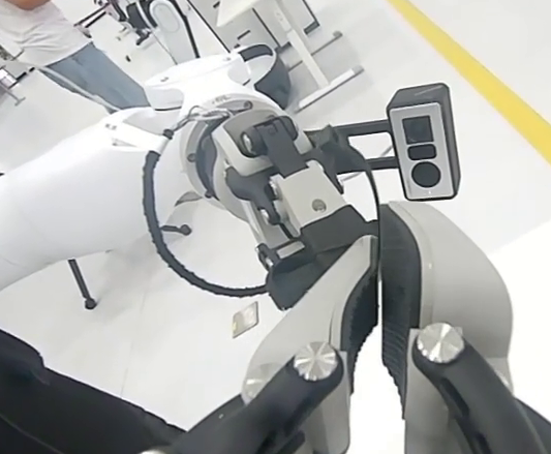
Distance of the spot at pixel 13,255 from the lens? In centimeters, please. Approximately 41.0 cm.
how much behind the spot at pixel 460,368 is the spot at pixel 349,28
In centimeters, please. Approximately 308.4 cm.
Using depth, how far is the spot at pixel 36,380 from the spot at pixel 550,205? In centimeters, please. Approximately 133.0 cm.
Is the spot at pixel 328,142 located more distant from the camera compared to the spot at pixel 36,380? Yes or no? No.
Determine whether the spot at pixel 509,168 is positioned farther from the camera than the spot at pixel 550,205. Yes or no? Yes.
